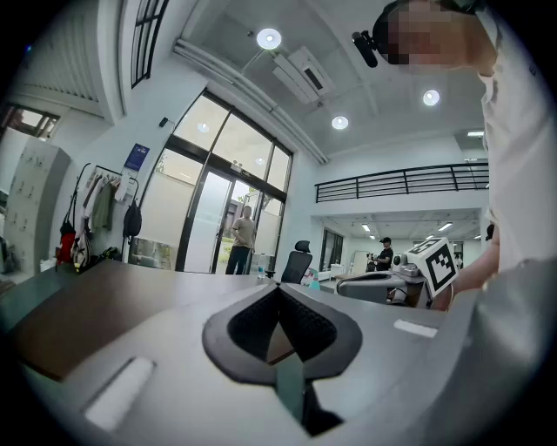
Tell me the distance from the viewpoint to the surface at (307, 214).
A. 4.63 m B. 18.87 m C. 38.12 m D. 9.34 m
A. 4.63 m
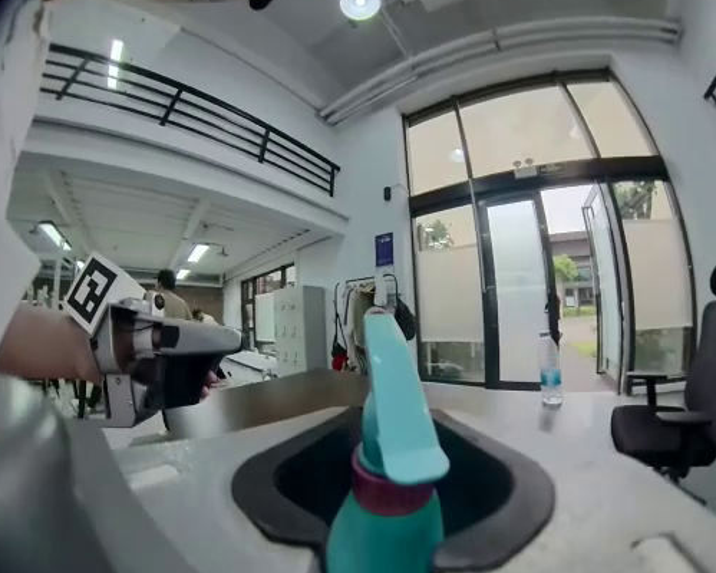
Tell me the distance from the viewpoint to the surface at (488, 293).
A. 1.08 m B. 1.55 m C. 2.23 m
C. 2.23 m
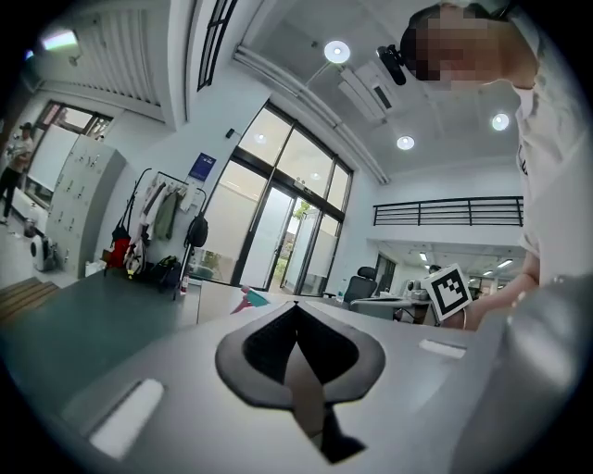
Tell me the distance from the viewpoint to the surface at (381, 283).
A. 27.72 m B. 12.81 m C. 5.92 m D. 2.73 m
C. 5.92 m
